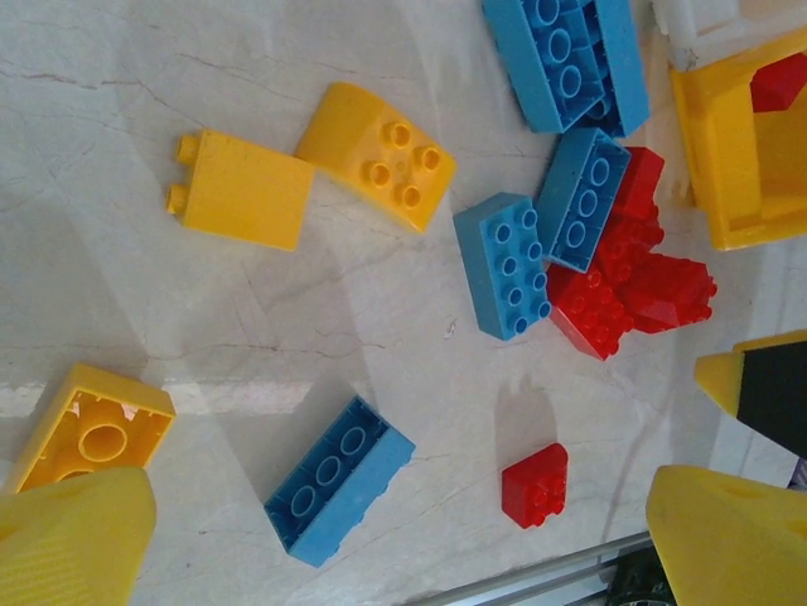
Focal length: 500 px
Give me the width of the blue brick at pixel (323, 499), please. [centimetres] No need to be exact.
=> 4
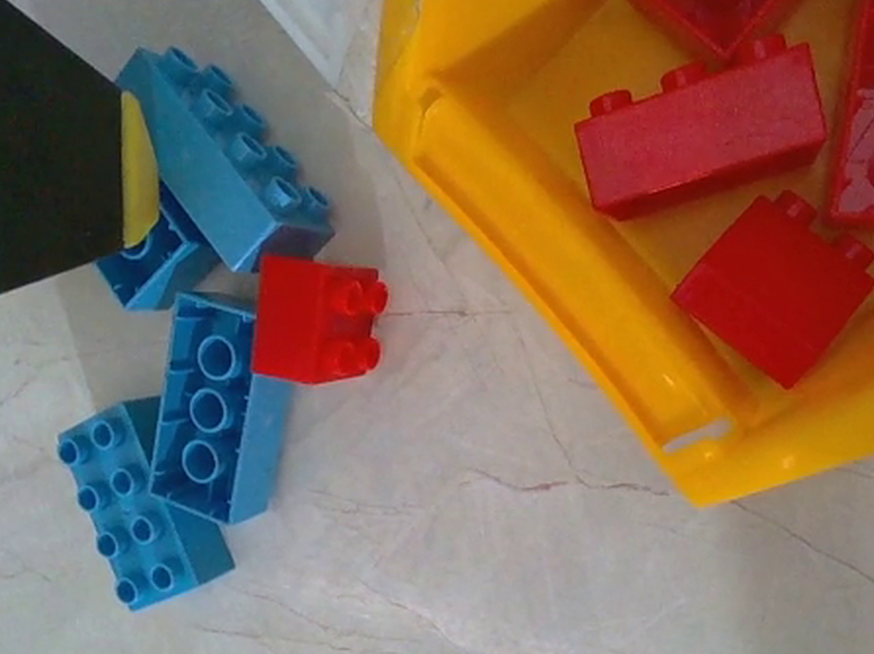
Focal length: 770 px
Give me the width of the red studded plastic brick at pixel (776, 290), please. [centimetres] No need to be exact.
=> 3
